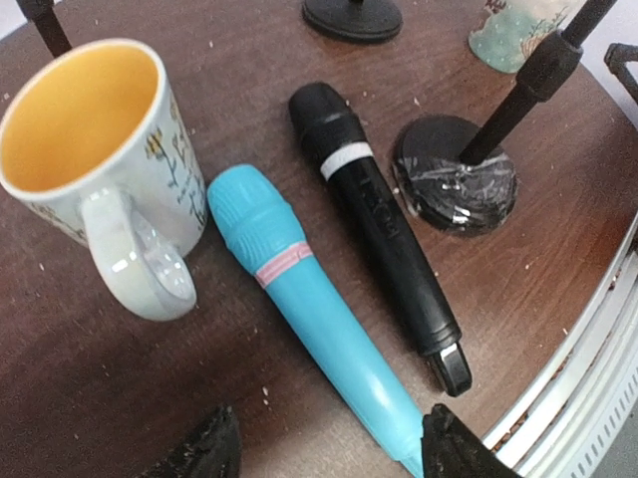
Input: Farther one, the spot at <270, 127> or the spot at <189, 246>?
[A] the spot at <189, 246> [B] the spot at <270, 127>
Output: B
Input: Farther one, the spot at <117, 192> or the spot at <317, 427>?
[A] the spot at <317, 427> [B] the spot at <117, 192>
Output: A
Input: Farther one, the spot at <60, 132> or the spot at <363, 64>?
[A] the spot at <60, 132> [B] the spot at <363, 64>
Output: B
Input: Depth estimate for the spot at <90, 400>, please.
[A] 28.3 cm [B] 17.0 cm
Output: B
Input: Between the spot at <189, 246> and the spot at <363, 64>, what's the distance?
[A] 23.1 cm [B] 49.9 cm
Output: A
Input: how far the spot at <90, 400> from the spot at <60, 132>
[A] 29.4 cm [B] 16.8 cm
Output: B
